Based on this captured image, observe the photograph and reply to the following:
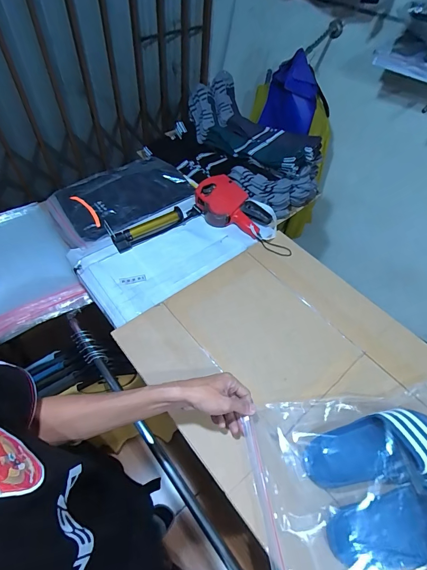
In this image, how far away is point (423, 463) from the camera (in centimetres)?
49.2

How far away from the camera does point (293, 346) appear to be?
64.8 cm

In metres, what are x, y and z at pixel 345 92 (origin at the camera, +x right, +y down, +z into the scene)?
(0.610, -0.888, 1.491)

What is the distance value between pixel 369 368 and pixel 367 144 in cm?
129.4

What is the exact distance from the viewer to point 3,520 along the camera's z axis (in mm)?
226

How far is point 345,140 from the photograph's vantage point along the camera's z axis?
1.584m

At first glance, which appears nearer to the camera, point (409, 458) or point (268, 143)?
point (409, 458)

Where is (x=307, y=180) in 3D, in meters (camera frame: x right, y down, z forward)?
(0.312, -0.347, 1.068)

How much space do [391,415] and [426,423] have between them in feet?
0.209

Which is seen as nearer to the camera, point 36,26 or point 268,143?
point 268,143

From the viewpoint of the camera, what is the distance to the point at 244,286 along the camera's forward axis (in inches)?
28.35

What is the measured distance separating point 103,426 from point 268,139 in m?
1.023

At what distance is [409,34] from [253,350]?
1.186 m

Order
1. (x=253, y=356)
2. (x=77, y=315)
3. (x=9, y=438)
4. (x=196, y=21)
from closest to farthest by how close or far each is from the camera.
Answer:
(x=9, y=438)
(x=253, y=356)
(x=77, y=315)
(x=196, y=21)

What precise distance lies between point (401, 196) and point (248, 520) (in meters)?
1.576

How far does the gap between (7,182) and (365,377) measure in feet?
5.877

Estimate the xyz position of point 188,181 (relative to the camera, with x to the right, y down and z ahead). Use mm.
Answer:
(-80, -330, 1024)

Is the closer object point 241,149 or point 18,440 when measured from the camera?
point 18,440

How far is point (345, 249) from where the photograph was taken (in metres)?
1.785

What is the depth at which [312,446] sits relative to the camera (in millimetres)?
531

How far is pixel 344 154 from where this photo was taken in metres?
1.611

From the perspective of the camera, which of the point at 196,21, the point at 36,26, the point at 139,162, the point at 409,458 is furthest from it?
the point at 196,21

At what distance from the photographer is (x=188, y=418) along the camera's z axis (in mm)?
567
